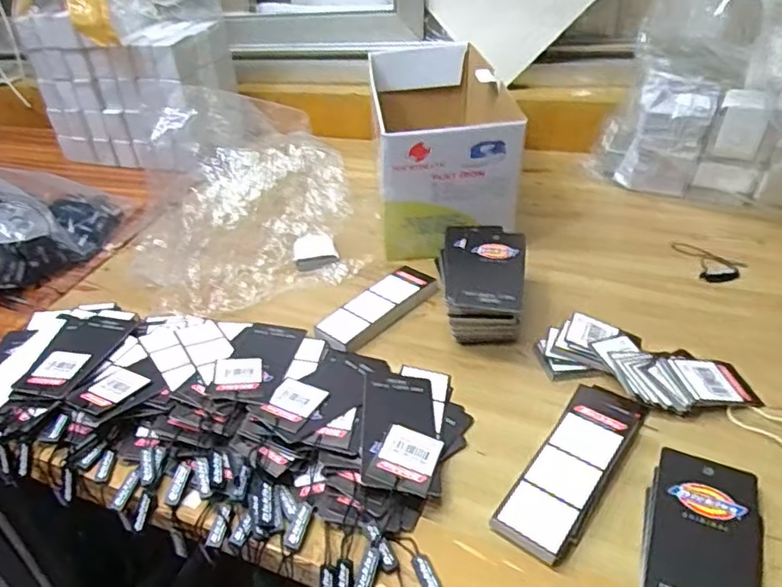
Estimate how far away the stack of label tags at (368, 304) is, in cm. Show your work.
Edge pixels: (327, 343), (426, 274)
Physical size ~ 10.6 cm
Size in the image = sqrt((426 - 327)**2 + (343 - 274)**2) = 121 px
Focal length ~ 580 px
Depth = focal length * physical size / size in the image = 580 * 10.6 / 121 = 50.8 cm
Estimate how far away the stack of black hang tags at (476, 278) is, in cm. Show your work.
Edge pixels: (481, 226), (481, 344)
Physical size ~ 10.0 cm
Size in the image = 344 - 226 = 118 px
Depth = focal length * physical size / size in the image = 580 * 10.0 / 118 = 49.2 cm
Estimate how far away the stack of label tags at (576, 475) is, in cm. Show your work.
Edge pixels: (622, 396), (521, 549)
Physical size ~ 11.5 cm
Size in the image = sqrt((622 - 521)**2 + (549 - 396)**2) = 183 px
Depth = focal length * physical size / size in the image = 580 * 11.5 / 183 = 36.4 cm
